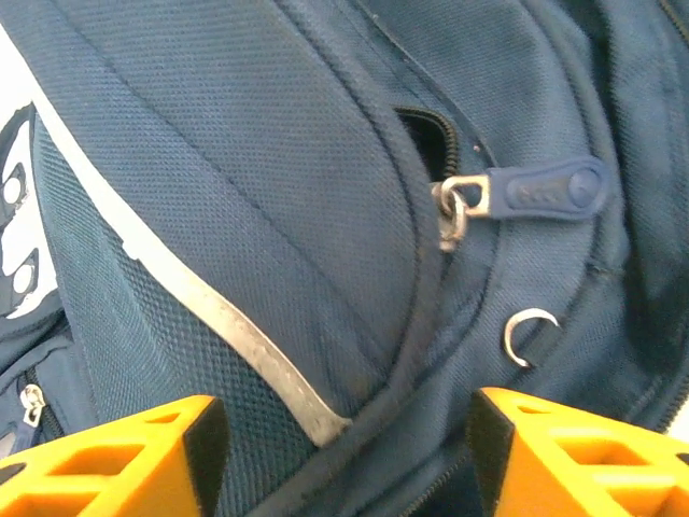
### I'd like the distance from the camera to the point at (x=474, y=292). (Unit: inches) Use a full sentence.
Relative to the camera, the point at (x=474, y=292) sits at a depth of 4.0 in.

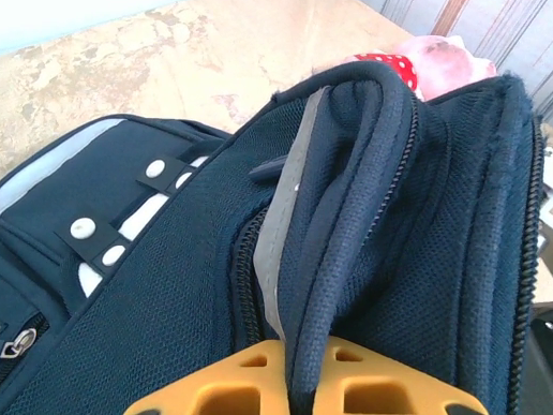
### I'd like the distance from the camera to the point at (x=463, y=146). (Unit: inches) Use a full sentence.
Relative to the camera, the point at (x=463, y=146) sits at a depth of 3.6 in.

